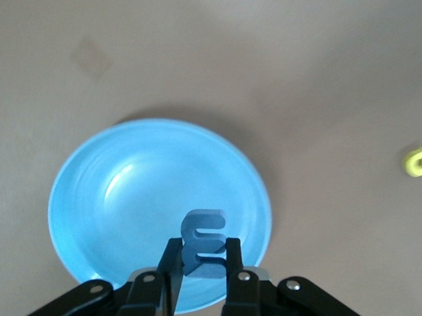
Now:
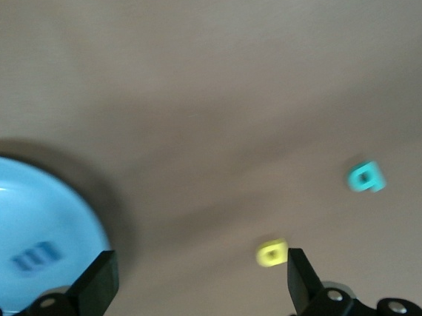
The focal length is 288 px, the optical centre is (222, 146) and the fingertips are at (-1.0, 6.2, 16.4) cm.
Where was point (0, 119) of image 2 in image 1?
[139, 88]
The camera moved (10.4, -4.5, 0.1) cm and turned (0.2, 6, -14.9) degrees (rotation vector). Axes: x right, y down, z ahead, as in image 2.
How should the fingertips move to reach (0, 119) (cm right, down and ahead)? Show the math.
In image 1: (139, 88)
Lens distortion: small
Without the rotation = (139, 88) rotated by (-0.2, -6, 14.9) degrees = (124, 63)
Parallax in x = 124 − 0 = 124 px
Pixels from centre = 124 − 222 = -98 px
Depth = (focal length × move right − pixels from centre × move ahead) / parallax = (288 × 10.4 − (-98) × 0.1) / 124 = (2995.2 − (-9.8)) / 124 = 3005 / 124 = 24.2 cm
Right of the camera ≈ -18.9 cm
Down from the camera ≈ -2.3 cm
From the fingertips = (right, down, depth) − fingertips = (-18.9, -2.3, 24.2) − (-1.0, 6.2, 16.4) = (-17.9, -8.5, 7.8) cm
Would closing now pinch that exact spot? no
